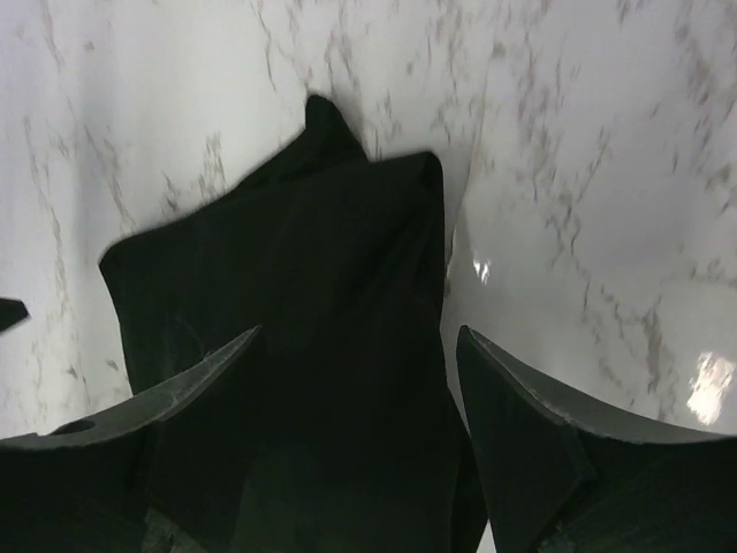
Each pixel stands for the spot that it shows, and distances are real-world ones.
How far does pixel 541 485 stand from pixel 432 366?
0.107m

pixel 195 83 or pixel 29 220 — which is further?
pixel 29 220

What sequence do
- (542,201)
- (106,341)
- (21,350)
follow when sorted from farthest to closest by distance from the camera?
(21,350), (106,341), (542,201)

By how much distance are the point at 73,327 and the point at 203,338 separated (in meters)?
0.188

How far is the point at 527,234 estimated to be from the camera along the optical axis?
0.168m

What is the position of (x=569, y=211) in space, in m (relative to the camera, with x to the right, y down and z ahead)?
(0.073, -0.024, 0.160)

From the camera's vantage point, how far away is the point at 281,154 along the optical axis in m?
0.225

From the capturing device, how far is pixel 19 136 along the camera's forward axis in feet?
1.256

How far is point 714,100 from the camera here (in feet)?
0.446

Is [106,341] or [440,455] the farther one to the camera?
[106,341]

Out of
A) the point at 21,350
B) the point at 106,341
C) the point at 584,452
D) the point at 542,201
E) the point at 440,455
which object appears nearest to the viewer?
the point at 584,452

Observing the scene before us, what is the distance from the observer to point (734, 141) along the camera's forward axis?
0.134m

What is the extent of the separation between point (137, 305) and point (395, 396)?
6.95 inches

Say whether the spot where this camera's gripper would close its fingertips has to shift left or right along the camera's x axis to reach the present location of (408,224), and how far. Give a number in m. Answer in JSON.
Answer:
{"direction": "right", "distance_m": 0.019}

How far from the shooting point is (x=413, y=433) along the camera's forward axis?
18.8 centimetres

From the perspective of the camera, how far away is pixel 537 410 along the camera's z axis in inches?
3.21

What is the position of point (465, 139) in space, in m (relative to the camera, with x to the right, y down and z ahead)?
(0.039, -0.054, 0.178)

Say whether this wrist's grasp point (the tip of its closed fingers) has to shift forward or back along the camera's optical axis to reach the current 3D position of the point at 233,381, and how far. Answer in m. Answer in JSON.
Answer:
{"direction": "back", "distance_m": 0.037}

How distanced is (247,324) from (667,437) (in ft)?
0.624

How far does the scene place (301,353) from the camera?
206mm

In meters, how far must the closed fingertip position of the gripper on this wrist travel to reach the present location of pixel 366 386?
0.050

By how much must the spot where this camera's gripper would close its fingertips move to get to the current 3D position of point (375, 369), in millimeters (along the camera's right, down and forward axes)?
(6, 18, 41)

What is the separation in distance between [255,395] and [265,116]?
0.156 metres

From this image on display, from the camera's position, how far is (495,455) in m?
0.106

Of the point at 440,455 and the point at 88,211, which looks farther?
the point at 88,211

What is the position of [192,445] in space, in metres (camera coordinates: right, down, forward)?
(-0.034, 0.032, 0.087)

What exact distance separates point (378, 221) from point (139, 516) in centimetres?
14.0
